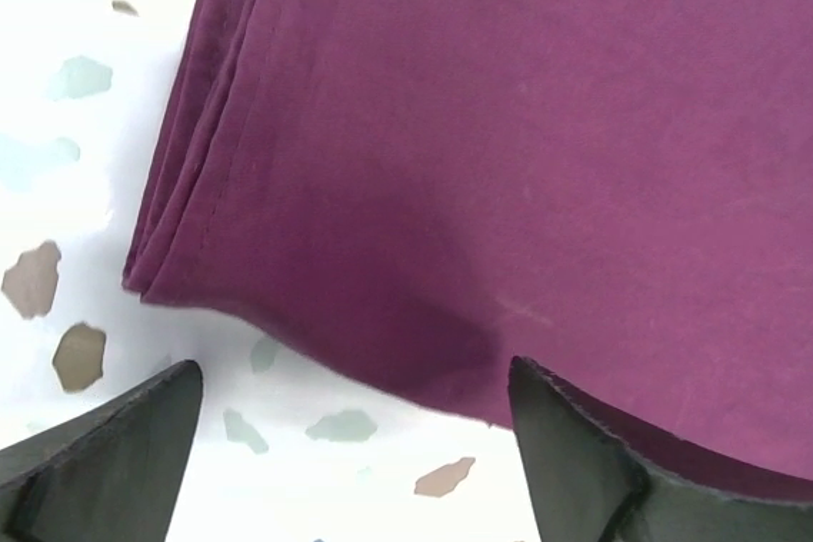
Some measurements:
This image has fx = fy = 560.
Is the purple cloth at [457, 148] leftwards compared to the claw? (Y/N)
N.
Looking at this photo, what's the depth of the purple cloth? (in millimeters)
About 141 millimetres.
